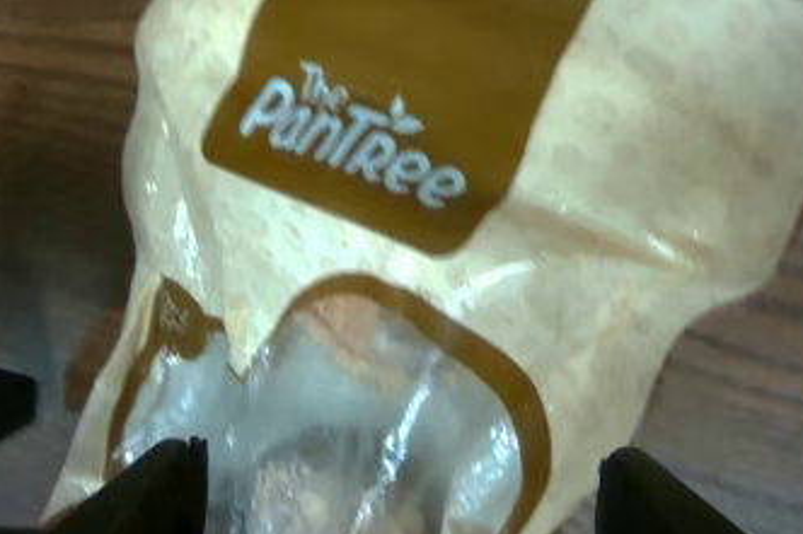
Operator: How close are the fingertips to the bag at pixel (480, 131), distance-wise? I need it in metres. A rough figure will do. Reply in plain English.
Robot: Distance from the claw tips to the bag at pixel (480, 131) is estimated at 0.06 metres.
